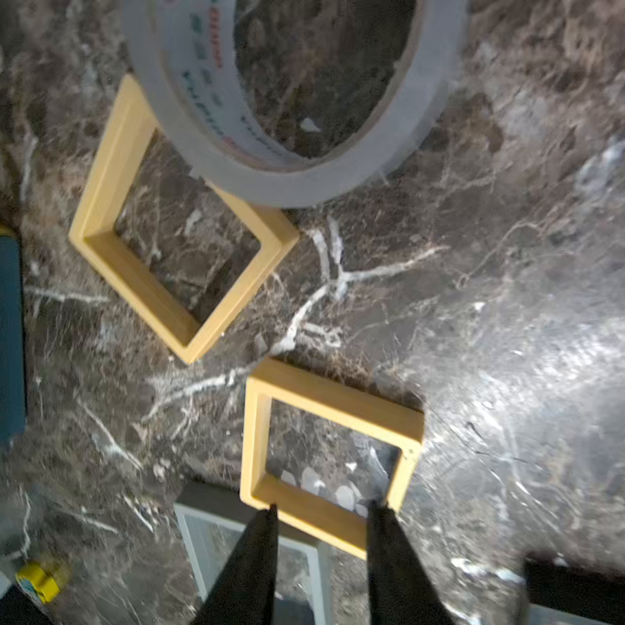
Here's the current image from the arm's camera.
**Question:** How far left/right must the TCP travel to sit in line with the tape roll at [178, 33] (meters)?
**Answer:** 0.046 meters to the left.

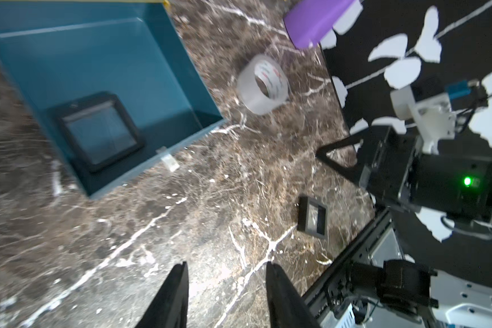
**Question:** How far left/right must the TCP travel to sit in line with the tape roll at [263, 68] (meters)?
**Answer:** 0.068 meters to the right.

